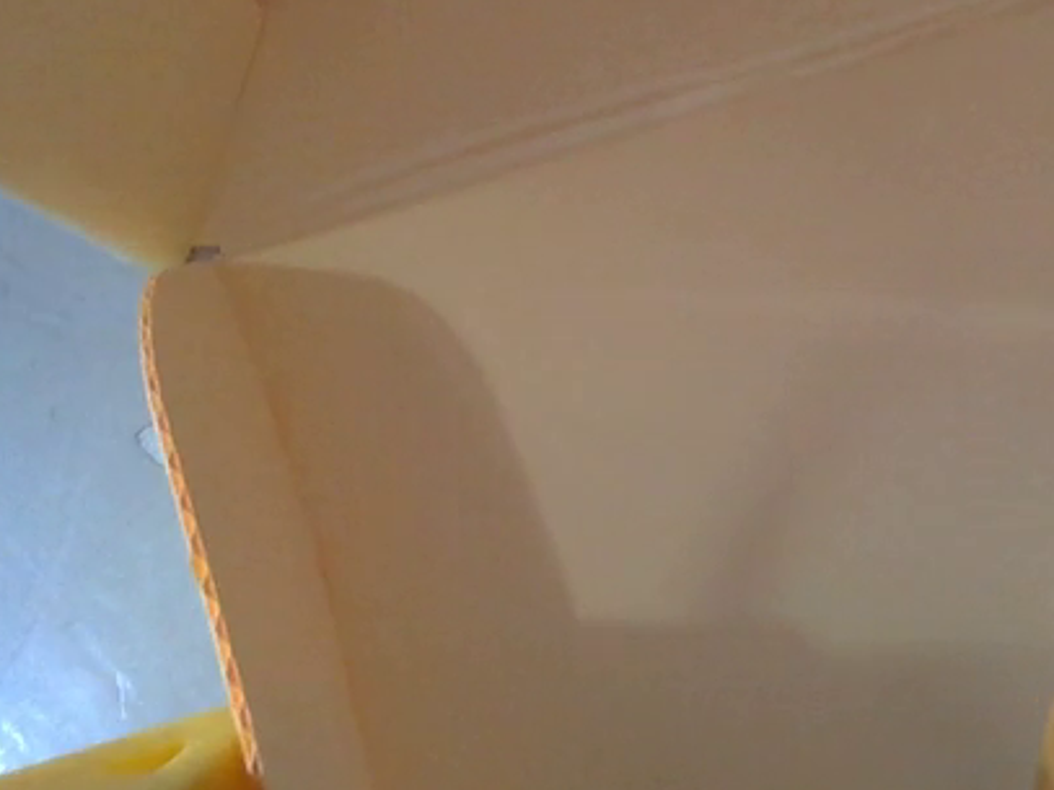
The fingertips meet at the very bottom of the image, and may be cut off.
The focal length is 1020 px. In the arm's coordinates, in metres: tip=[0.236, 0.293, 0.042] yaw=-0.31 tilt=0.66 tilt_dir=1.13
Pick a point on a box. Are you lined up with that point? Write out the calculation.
Box: pixel (876, 345)
Going straight down, the gripper lands at: (646, 719)
Error right in the image ≈ 0.030 m
Error up in the image ≈ 0.045 m
Image right, in the arm's axes = (cos(yaw), sin(yaw)) = (cos(-0.31), sin(-0.31)) = (0.952, -0.305)
Image up, in the arm's axes = (-sin(yaw), cos(yaw)) = (0.305, 0.952)
Move = error right × image right + error up × image up = 0.030 × (0.952, -0.305) + 0.045 × (0.305, 0.952) = (0.042, 0.034) m
Target = tip + move = (0.236, 0.293) + (0.042, 0.034) = (0.278, 0.327) m
Length of the move = √(0.042² + 0.034²) = 0.054 m
Lined up (within 0.02 m)? 0.054 ≥ 0.02, so no
